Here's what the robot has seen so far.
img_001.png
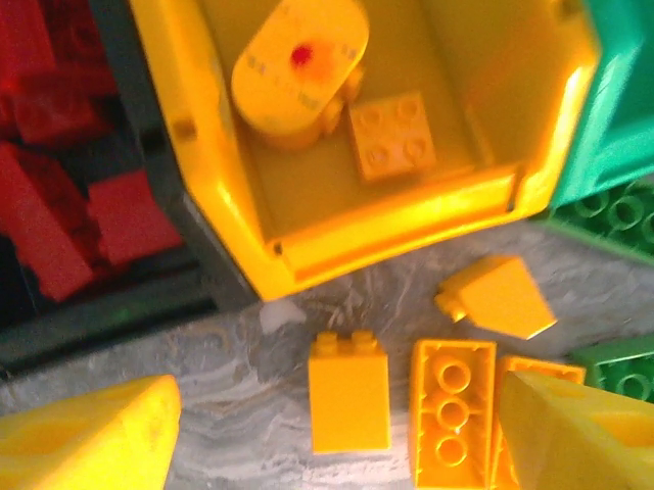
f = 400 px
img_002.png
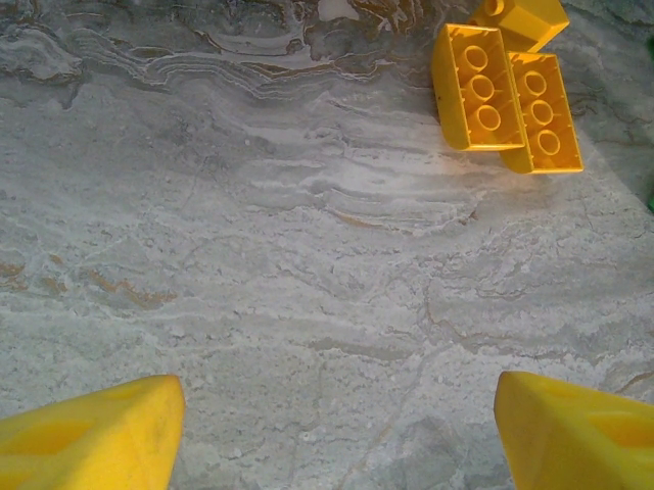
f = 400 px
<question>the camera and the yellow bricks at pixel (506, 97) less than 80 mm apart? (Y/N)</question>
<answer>N</answer>
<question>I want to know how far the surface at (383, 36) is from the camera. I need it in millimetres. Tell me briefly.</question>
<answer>Estimated at 209 mm.</answer>
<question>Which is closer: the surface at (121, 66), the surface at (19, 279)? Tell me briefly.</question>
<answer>Should be the surface at (19, 279).</answer>
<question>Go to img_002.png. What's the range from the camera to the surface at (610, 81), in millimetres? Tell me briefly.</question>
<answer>247 mm from the camera.</answer>
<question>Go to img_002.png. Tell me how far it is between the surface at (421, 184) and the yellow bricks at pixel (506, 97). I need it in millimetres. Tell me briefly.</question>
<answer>Approximately 59 mm.</answer>
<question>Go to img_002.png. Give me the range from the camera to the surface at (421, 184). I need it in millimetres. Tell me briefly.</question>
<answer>198 mm, roughly.</answer>
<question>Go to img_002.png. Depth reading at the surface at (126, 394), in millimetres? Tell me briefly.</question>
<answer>Maybe 79 mm.</answer>
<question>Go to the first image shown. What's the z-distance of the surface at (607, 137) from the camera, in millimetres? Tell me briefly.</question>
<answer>145 mm from the camera.</answer>
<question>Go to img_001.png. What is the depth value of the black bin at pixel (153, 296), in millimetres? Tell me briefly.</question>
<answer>It's roughly 148 mm from the lens.</answer>
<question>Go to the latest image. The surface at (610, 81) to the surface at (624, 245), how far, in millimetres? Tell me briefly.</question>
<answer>Roughly 105 mm in a straight line.</answer>
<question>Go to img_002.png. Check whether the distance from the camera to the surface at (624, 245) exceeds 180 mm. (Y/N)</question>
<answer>Y</answer>
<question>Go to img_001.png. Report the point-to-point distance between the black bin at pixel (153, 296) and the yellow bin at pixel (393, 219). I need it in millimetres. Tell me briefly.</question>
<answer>Estimated: 93 mm.</answer>
